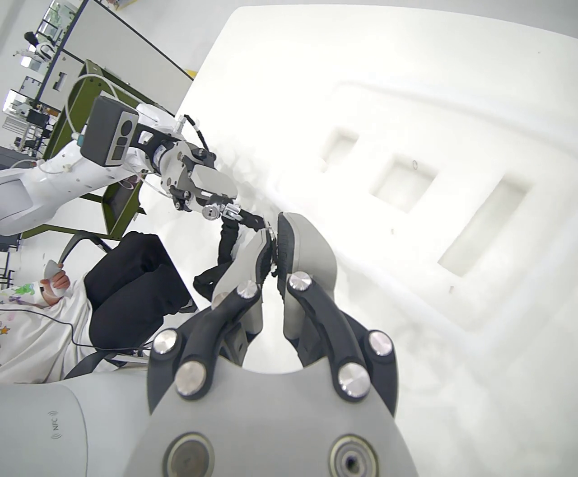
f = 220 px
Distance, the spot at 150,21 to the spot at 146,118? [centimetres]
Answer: Straight-line distance, the spot at 150,21 to the spot at 146,118: 476.9 centimetres.
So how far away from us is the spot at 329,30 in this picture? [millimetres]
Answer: From the lens, the spot at 329,30 is about 348 millimetres away.
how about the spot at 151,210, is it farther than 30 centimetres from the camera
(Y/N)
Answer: Y
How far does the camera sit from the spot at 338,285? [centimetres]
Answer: The spot at 338,285 appears at a camera distance of 27.7 centimetres.
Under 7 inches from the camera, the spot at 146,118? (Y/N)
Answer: N
